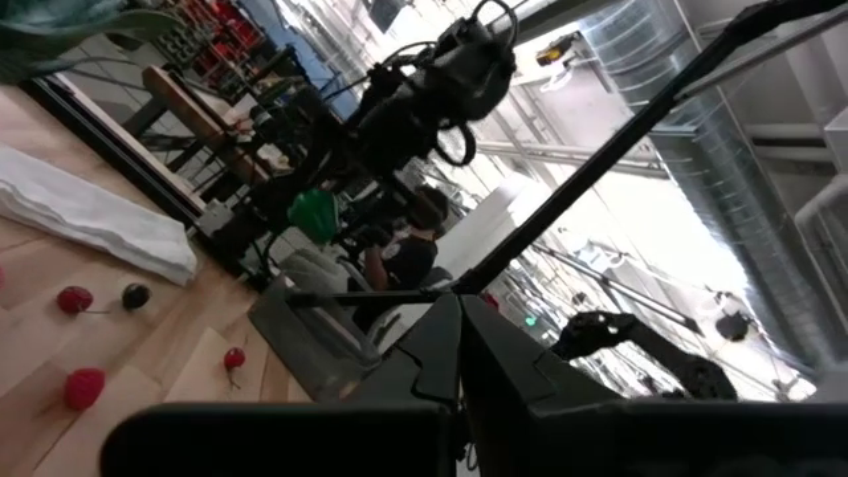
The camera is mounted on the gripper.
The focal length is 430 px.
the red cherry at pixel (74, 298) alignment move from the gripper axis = 316 mm left, 116 mm down
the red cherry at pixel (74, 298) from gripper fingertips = 409 mm
